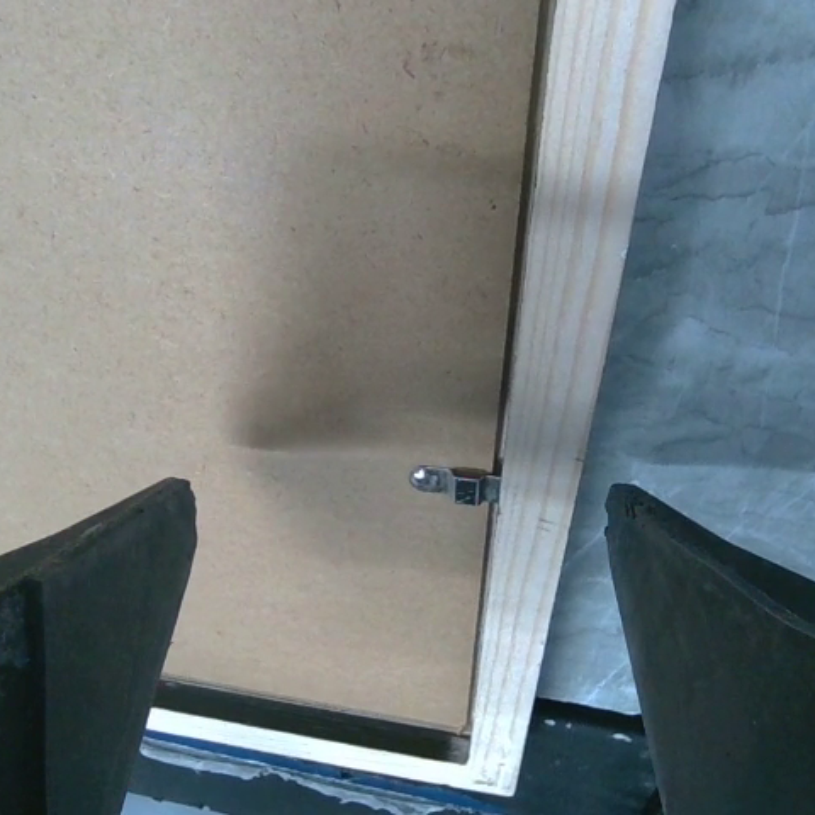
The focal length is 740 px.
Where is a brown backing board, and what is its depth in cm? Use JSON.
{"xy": [104, 238], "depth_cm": 15.6}
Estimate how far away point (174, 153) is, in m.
0.141
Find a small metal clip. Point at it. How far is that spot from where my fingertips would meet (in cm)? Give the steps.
Where the fingertips would meet: pixel (397, 497), depth ~ 14.9 cm
Small metal clip: pixel (464, 483), depth ~ 17.2 cm
Forward = object depth - fingertip depth = 17.2 - 14.9 = 2.3 cm
Right of the fingertips ~ 1.5 cm
Down from the fingertips ~ 0.0 cm
Total distance = sqrt(forward**2 + right**2 + down**2) = sqrt(2.3**2 + 1.5**2 + 0.0**2) = 2.7 cm
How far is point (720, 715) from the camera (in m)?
0.090
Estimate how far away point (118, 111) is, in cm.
13.8
